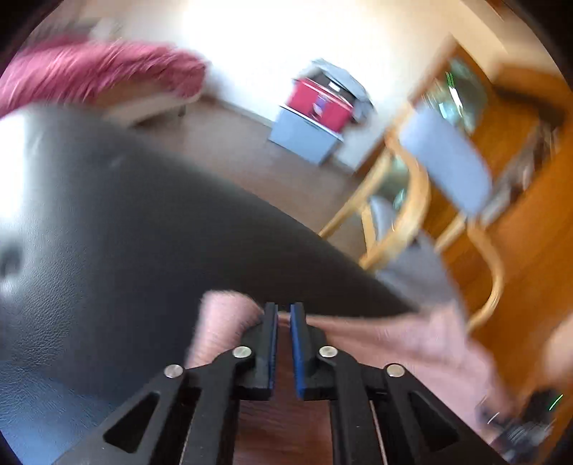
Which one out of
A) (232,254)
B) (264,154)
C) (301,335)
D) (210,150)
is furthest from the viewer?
(264,154)

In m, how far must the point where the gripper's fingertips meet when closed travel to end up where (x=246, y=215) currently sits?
0.078

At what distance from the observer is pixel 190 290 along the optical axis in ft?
0.392

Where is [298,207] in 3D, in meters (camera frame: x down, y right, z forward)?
(-0.245, 0.098, 1.280)

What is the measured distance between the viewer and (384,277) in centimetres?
38.5

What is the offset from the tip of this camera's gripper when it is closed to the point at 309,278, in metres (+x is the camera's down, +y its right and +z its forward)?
(-0.013, 0.020, 0.029)

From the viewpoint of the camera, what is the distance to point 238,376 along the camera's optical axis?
0.213ft

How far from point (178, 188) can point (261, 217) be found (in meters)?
0.073

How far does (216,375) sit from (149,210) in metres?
0.127

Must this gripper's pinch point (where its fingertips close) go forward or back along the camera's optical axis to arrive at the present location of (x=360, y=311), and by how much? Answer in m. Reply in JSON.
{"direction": "forward", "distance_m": 0.030}

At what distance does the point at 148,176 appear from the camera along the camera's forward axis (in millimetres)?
153

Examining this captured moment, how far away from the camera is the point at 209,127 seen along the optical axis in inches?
57.36

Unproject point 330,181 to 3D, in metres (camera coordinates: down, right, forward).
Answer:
(-0.559, 0.392, 1.720)

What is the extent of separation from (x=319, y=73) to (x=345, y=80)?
216 millimetres

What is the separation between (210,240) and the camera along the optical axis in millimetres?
144

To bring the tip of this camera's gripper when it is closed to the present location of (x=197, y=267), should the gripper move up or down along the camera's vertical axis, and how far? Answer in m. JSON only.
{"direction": "up", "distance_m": 0.023}

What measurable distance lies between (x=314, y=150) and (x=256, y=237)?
6.164ft

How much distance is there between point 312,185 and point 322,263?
4.764ft

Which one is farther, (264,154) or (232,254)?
(264,154)

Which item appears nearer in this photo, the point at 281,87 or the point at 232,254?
the point at 232,254

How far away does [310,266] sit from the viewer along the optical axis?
6.53 inches

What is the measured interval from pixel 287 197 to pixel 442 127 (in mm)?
945

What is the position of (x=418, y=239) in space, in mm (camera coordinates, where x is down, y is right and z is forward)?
(-29, 403, 562)

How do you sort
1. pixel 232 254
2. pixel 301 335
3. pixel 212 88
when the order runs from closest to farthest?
pixel 301 335 < pixel 232 254 < pixel 212 88

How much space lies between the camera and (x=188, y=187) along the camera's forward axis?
16.3cm

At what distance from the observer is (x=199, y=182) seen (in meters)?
0.171

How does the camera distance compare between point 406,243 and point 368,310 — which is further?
point 406,243
